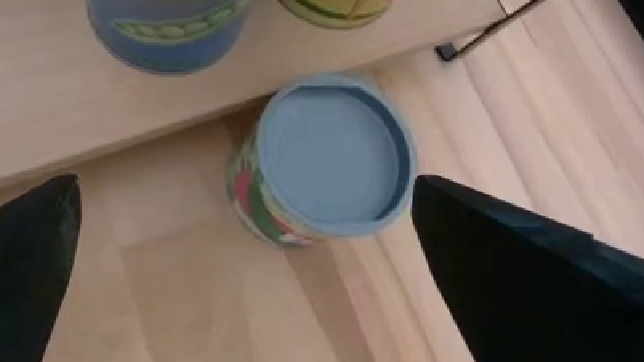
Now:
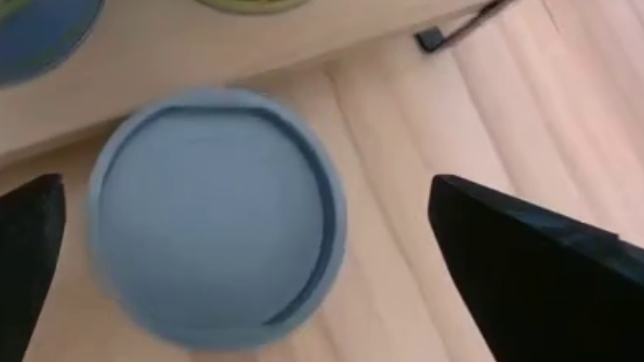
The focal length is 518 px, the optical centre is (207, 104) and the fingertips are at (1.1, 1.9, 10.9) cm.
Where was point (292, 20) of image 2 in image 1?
[364, 32]
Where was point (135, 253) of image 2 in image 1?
[288, 178]
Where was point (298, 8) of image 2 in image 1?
[368, 25]
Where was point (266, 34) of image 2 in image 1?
[348, 42]
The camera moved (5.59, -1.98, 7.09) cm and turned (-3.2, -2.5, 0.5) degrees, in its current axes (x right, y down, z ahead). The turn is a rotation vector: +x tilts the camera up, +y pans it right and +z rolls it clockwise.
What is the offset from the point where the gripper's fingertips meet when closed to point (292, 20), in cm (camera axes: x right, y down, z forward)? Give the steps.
In image 1: (364, 32)
Lens distortion: small
With the camera's turn undone = (364, 32) rotated by (3.2, 2.5, -0.5) degrees = (390, -1)
Parallax in x = 390 - 292 = 98 px
Pixels from centre = 390 - 207 = 183 px
Depth = (focal length · move right - pixels from centre · move ahead) / parallax = (518 · 5.59 - 183 · 7.09) / 98 = (2895.62 - 1297.47) / 98 = 1598.15 / 98 = 16.3 cm
Right of the camera = (x - centre x) · depth / focal length = (292 - 207) · 16.3 / 518 = 2.7 cm
Down from the camera = (y - centre y) · depth / focal length = (20 - 104) · 16.3 / 518 = -2.6 cm
Offset = (right, down, depth) - fingertips = (2.7, -2.6, 16.3) - (1.1, 1.9, 10.9) = (1.6, -4.5, 5.4) cm
Would the fingertips close on that exact spot? no
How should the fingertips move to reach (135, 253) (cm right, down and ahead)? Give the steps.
In image 1: (288, 178)
Lens distortion: small
With the camera's turn undone = (288, 178) rotated by (3.2, 2.5, -0.5) degrees = (311, 148)
Parallax in x = 311 - 135 = 176 px
Pixels from centre = 311 - 207 = 104 px
Depth = (focal length · move right - pixels from centre · move ahead) / parallax = (518 · 5.59 - 104 · 7.09) / 176 = (2895.62 - 737.36) / 176 = 2158.26 / 176 = 12.3 cm
Right of the camera = (x - centre x) · depth / focal length = (135 - 207) · 12.3 / 518 = -1.7 cm
Down from the camera = (y - centre y) · depth / focal length = (253 - 104) · 12.3 / 518 = 3.5 cm
Offset = (right, down, depth) - fingertips = (-1.7, 3.5, 12.3) - (1.1, 1.9, 10.9) = (-2.8, 1.6, 1.4) cm
Would the fingertips close on that exact spot? no
